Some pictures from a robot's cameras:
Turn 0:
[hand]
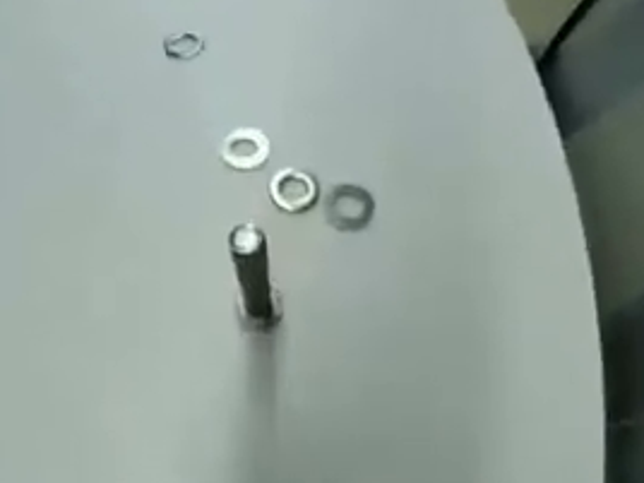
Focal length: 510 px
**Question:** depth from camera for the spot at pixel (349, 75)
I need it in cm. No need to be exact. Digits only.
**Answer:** 24

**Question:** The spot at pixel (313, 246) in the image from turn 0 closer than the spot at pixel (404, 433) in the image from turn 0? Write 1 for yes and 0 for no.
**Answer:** 0

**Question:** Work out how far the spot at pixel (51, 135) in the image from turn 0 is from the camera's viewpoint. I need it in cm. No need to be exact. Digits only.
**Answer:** 22

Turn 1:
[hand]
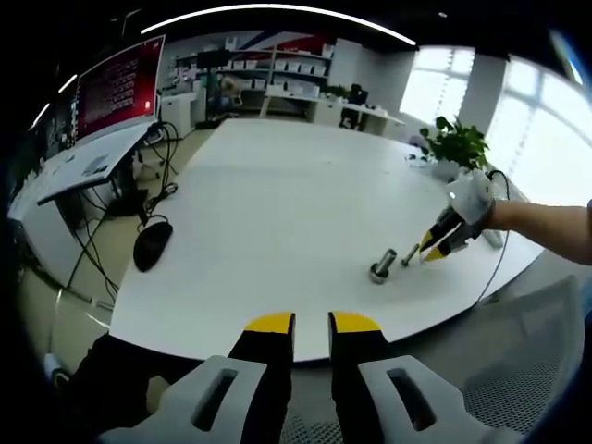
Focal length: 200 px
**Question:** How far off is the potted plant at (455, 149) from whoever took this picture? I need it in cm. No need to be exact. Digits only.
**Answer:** 77

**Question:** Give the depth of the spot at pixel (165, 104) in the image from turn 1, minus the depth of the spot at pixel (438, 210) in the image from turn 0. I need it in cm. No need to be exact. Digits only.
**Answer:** 191

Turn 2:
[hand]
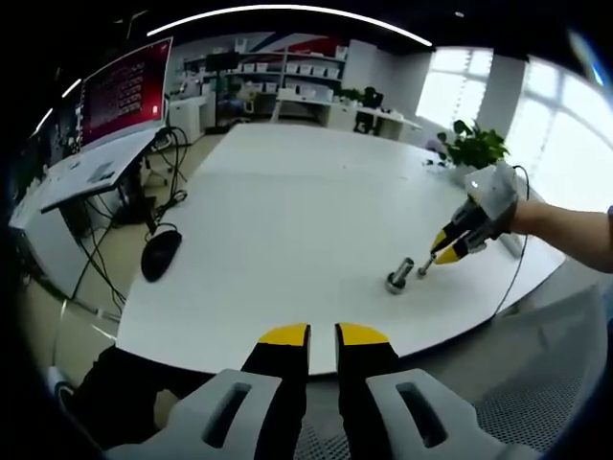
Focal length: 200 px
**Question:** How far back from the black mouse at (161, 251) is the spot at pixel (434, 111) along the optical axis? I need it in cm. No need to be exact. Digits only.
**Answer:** 299

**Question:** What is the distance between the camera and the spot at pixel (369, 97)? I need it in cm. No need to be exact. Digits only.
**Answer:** 345

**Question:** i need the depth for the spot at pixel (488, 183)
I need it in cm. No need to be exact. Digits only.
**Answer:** 20

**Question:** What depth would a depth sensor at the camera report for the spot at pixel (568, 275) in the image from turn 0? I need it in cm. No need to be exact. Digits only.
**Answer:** 21

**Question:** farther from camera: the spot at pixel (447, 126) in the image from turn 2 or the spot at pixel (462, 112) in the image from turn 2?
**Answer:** spot at pixel (447, 126) in the image from turn 2

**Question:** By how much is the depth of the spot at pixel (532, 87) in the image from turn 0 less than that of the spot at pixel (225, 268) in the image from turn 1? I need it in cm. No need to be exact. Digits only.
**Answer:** 5

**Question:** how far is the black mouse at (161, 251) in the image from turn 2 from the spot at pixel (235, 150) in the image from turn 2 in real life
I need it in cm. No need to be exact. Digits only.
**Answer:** 54

